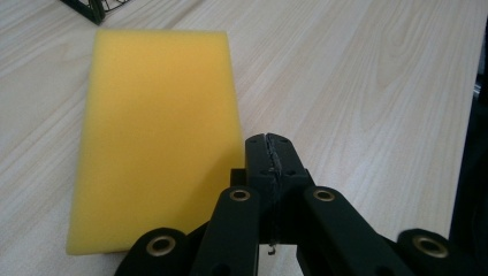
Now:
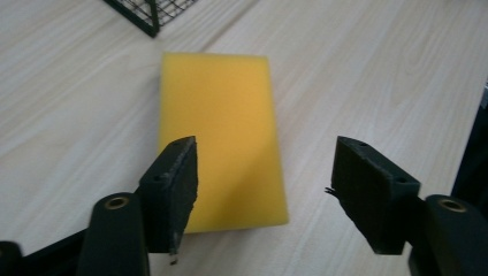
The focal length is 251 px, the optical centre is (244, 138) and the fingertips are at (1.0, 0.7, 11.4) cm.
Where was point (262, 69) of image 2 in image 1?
[220, 46]
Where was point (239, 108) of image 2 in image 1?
[190, 90]
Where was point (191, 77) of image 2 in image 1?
[130, 56]
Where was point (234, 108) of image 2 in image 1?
[183, 91]
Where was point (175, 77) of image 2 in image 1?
[109, 57]
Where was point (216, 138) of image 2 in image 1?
[159, 127]
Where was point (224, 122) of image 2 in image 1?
[170, 108]
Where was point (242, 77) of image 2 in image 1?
[194, 55]
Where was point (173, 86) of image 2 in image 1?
[106, 67]
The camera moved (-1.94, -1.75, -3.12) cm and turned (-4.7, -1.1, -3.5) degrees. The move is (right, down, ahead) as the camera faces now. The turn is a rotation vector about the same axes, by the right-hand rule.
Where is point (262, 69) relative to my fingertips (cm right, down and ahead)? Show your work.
Match in image 1: (220, 46)
Lens distortion: small
Corrected for the turn = (220, 46) rotated by (4.7, 1.1, 3.5) degrees = (231, 21)
Disparity in y = 21 - 69 = -48 px
Pixels from centre = 21 - 138 = -117 px
Depth = (focal length * move down - pixels from centre * move ahead) / disparity = (251 * (-1.75) - (-117) * (-3.12)) / (-48) = (-439.25 - 365.04) / (-48) = -804.29 / (-48) = 16.8 cm
Right of the camera = (x - centre x) * depth / focal length = (262 - 244) * 16.8 / 251 = 1.2 cm
Down from the camera = (y - centre y) * depth / focal length = (69 - 138) * 16.8 / 251 = -4.6 cm
Offset = (right, down, depth) - fingertips = (1.2, -4.6, 16.8) - (1.0, 0.7, 11.4) = (0.2, -5.3, 5.4) cm
Between the fingers? no
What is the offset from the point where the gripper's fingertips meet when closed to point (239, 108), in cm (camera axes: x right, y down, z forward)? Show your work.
Match in image 1: (190, 90)
Lens distortion: small
Corrected for the turn = (190, 90) rotated by (4.7, 1.1, 3.5) degrees = (198, 65)
Disparity in y = 65 - 108 = -43 px
Pixels from centre = 65 - 138 = -73 px
Depth = (focal length * move down - pixels from centre * move ahead) / disparity = (251 * (-1.75) - (-73) * (-3.12)) / (-43) = (-439.25 - 227.76) / (-43) = -667.01 / (-43) = 15.5 cm
Right of the camera = (x - centre x) * depth / focal length = (239 - 244) * 15.5 / 251 = -0.3 cm
Down from the camera = (y - centre y) * depth / focal length = (108 - 138) * 15.5 / 251 = -1.9 cm
Offset = (right, down, depth) - fingertips = (-0.3, -1.9, 15.5) - (1.0, 0.7, 11.4) = (-1.3, -2.6, 4.1) cm
Between the fingers? no
